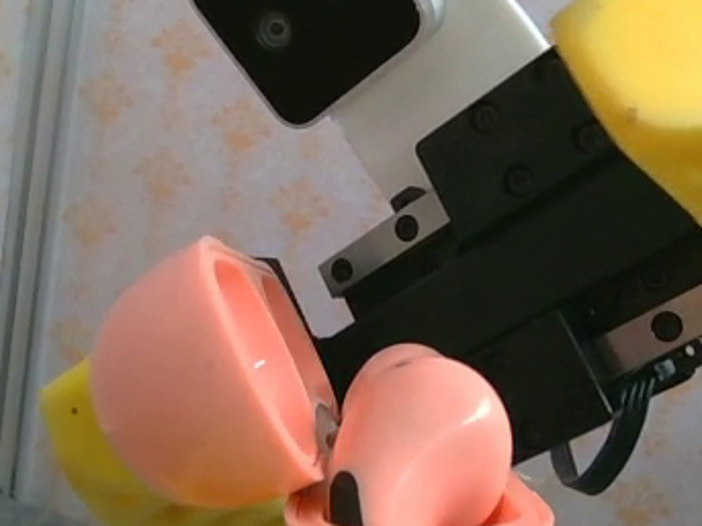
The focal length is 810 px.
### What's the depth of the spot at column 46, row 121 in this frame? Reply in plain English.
I'd estimate 787 millimeters.

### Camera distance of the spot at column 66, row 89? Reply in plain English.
It's roughly 792 millimeters from the lens.

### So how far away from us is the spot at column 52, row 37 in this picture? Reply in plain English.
Approximately 774 millimeters.

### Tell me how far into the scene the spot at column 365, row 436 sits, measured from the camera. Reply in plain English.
It's about 61 millimeters away.

